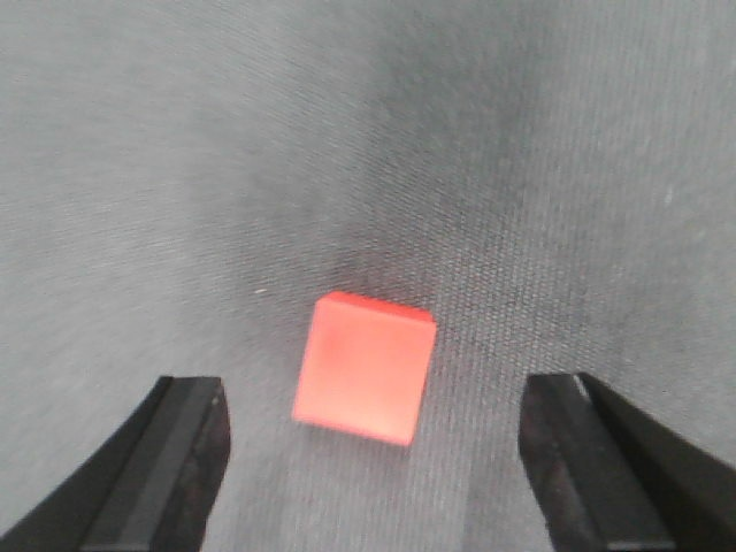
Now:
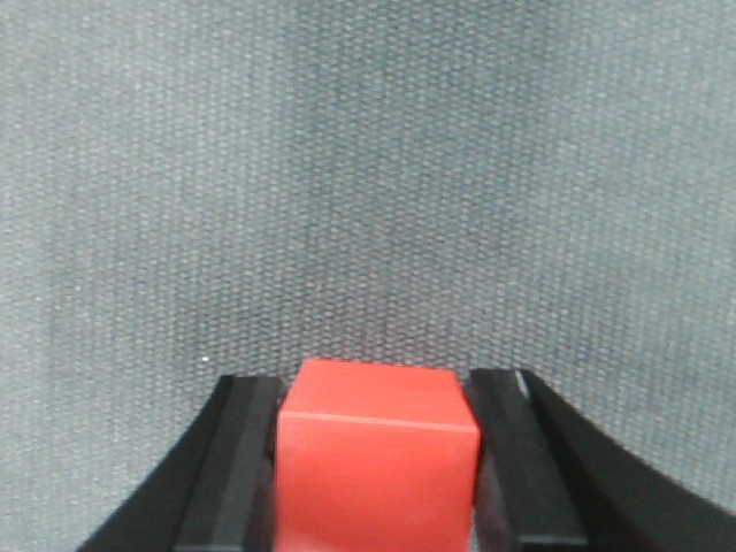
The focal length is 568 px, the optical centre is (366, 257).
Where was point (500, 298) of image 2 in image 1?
[459, 255]
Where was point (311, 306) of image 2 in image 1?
[333, 256]
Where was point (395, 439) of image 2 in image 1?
[380, 316]
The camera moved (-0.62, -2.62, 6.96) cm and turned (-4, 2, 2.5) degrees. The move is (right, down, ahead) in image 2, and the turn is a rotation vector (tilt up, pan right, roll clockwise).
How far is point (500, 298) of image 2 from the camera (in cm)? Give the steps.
Same point in image 1: (459, 255)
Lens distortion: small
Corrected for the turn = (459, 255) rotated by (4, -2, -2.5) degrees = (438, 212)
Disparity in y = 212 - 298 = -86 px
Pixels from centre = 212 - 257 = -45 px
Depth = (focal length * move down - pixels from centre * move ahead) / disparity = (568 * (-2.62) - (-45) * 6.96) / (-86) = (-1488.16 - (-313.2)) / (-86) = -1174.96 / (-86) = 13.7 cm
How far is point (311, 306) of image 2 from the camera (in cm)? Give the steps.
Same point in image 1: (333, 256)
Lens distortion: small
Corrected for the turn = (333, 256) rotated by (4, -2, -2.5) degrees = (312, 218)
Disparity in y = 218 - 306 = -88 px
Pixels from centre = 218 - 257 = -39 px
Depth = (focal length * move down - pixels from centre * move ahead) / disparity = (568 * (-2.62) - (-39) * 6.96) / (-88) = (-1488.16 - (-271.44)) / (-88) = -1216.72 / (-88) = 13.8 cm
